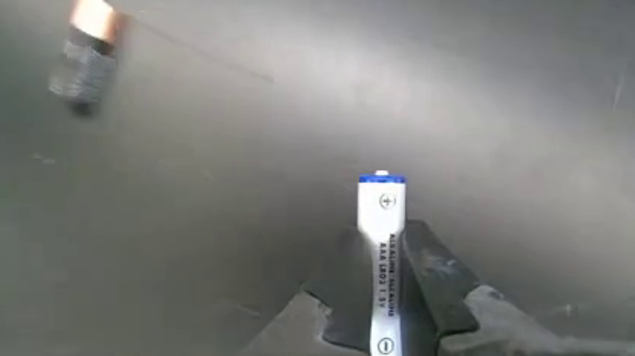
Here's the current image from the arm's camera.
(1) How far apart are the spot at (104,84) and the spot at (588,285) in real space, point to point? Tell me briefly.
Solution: approx 194 mm
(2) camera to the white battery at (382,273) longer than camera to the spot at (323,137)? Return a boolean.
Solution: false
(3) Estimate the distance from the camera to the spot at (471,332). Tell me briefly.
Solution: Close to 63 mm.
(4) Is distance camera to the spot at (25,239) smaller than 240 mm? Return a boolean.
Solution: true
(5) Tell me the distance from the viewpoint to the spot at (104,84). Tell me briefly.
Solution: Close to 189 mm.
